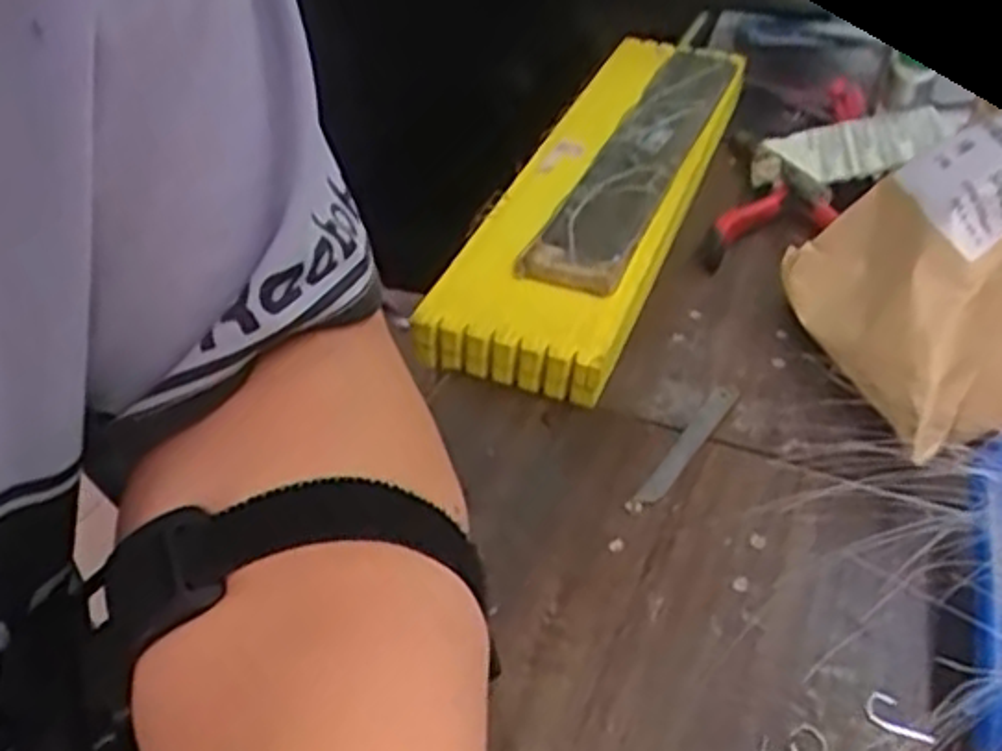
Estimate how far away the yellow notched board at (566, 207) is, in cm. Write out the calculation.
Opposite edges: (654, 41), (495, 382)
True size ~ 19.7 cm
Size in the image = sqrt((654 - 495)**2 + (382 - 41)**2) = 376 px
Focal length ~ 1050 px
Depth = focal length * true size / size in the image = 1050 * 19.7 / 376 = 55.0 cm
